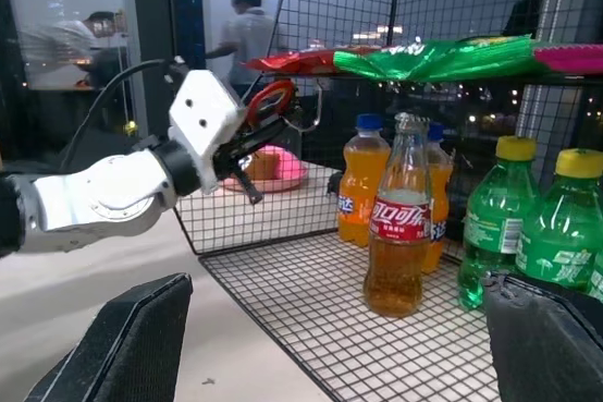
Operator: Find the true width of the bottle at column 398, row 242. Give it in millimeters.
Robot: 48 mm
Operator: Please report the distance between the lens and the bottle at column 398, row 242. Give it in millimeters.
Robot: 361 mm
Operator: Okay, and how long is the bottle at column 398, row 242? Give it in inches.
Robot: 6.8 in
